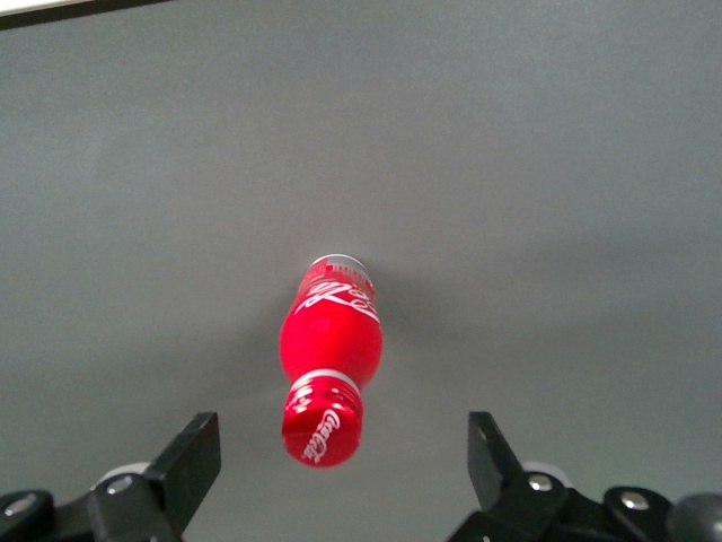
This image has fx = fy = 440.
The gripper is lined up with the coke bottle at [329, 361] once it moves 0.5 centimeters to the left and 1.2 centimeters up.
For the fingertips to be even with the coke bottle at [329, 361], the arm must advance 2.8 centimeters.
